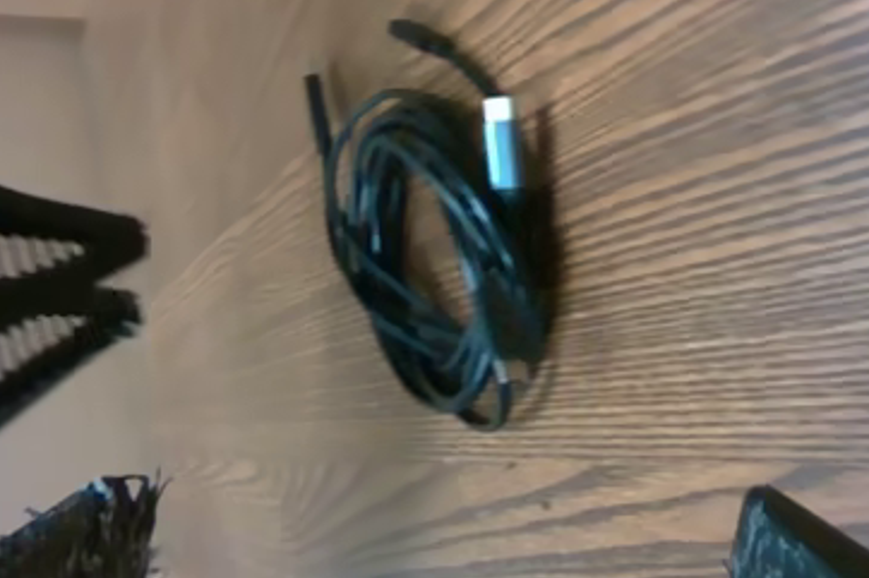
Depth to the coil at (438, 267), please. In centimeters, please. 31.3 centimeters
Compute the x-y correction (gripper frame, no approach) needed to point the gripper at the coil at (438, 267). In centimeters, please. left 0.7 centimeters; down 6.9 centimeters
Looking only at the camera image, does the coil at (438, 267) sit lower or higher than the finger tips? higher
